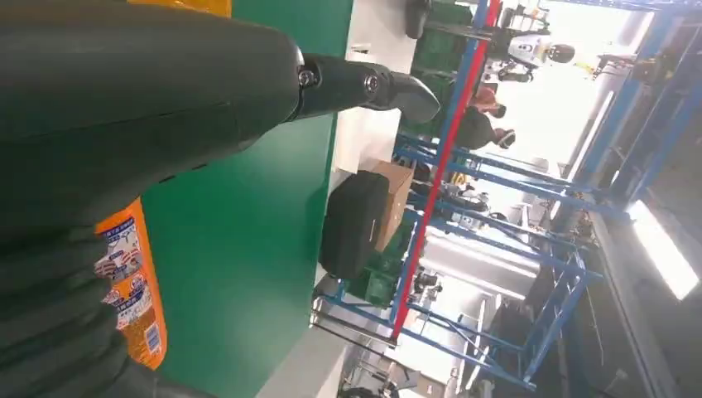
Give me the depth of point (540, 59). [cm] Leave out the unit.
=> 320.8
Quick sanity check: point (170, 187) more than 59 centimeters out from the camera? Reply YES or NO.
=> NO
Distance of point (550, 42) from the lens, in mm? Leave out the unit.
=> 3180
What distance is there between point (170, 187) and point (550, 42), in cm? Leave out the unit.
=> 370.1
